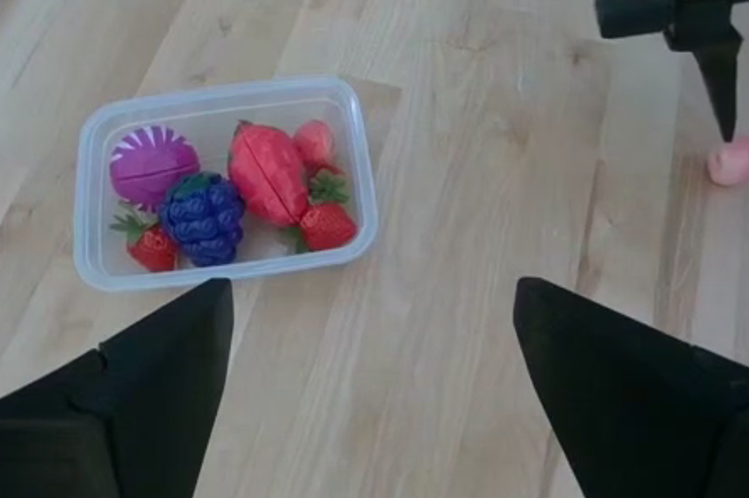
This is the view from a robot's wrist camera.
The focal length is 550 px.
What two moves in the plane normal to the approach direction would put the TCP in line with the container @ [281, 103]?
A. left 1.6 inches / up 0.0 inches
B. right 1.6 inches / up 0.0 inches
A
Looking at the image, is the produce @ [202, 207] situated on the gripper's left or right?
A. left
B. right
A
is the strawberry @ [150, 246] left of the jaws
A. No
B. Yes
B
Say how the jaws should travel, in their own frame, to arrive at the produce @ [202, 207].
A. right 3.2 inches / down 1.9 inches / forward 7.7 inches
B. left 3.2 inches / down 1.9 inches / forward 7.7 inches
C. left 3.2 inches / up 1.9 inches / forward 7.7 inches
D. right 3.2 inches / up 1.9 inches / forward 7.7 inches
B
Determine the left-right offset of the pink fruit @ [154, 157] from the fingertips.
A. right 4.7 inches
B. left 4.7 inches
B
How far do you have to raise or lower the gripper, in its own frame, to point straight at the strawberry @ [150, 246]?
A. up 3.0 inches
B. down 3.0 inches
B
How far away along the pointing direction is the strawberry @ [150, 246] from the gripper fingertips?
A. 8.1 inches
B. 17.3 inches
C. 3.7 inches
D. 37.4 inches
A
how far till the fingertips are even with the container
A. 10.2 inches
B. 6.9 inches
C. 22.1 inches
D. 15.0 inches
A
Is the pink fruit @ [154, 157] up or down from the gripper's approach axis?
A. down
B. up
A
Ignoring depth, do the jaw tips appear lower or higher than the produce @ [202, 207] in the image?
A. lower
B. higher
A
